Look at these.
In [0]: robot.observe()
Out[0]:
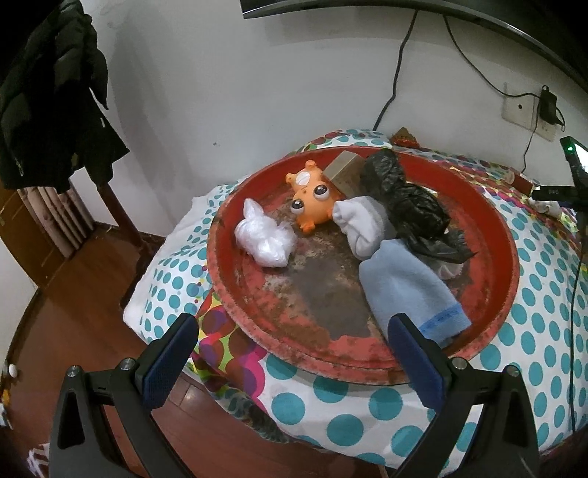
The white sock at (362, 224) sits 0.184 m from the camera.
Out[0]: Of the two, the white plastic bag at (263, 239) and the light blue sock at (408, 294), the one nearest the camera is the light blue sock.
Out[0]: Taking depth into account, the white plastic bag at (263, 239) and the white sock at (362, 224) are 0.090 m apart.
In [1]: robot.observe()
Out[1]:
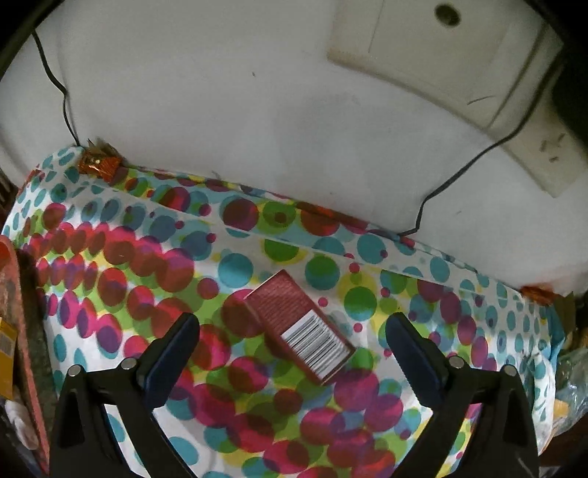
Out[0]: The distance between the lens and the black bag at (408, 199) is 0.151 m.
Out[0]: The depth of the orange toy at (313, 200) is 0.232 m.
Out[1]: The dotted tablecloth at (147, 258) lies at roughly 0.147 m from the camera.
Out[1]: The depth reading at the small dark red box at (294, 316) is 0.114 m.
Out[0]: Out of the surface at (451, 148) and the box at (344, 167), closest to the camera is the box at (344, 167).
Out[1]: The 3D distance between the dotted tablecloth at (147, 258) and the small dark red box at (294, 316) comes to 0.119 m.
